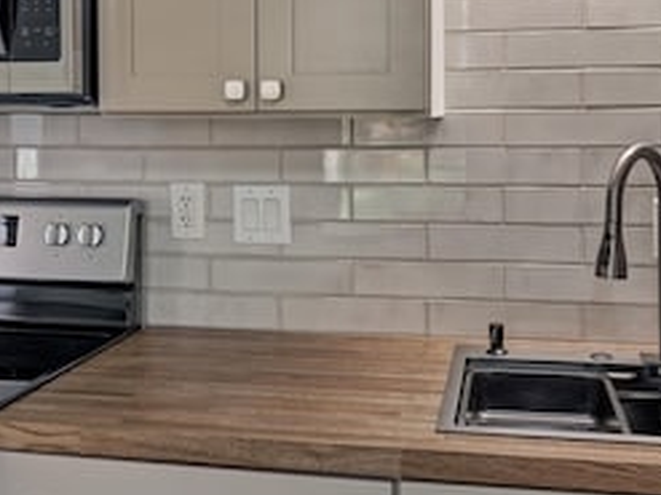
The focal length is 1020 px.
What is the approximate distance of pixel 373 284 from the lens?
2059 millimetres

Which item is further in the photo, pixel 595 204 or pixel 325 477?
pixel 595 204

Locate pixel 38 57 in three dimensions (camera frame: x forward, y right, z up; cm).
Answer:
(175, -51, 33)

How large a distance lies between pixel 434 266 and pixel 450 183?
0.17m

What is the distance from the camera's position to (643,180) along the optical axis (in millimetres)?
1925

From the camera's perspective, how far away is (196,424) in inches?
59.6

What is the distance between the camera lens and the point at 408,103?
5.56 feet

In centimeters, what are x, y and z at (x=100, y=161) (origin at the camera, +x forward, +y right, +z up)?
(215, -49, 18)

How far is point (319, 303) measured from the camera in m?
2.09

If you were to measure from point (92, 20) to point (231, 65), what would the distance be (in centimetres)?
27

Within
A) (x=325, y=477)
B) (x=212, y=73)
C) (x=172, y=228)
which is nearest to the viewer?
(x=325, y=477)

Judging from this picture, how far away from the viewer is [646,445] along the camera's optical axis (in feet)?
4.62

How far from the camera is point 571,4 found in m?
1.91

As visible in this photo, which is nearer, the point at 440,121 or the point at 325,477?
the point at 325,477

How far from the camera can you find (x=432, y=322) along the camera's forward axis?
2037 mm

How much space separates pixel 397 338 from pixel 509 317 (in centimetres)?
22

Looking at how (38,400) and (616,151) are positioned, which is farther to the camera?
(616,151)

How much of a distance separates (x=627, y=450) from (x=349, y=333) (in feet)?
2.55

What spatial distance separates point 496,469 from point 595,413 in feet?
1.58

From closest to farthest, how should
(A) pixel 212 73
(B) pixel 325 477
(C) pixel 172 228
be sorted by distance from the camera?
(B) pixel 325 477, (A) pixel 212 73, (C) pixel 172 228

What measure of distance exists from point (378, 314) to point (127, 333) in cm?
51

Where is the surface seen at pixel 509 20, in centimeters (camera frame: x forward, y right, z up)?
(194, 35, 44)

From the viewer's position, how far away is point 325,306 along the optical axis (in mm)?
2084
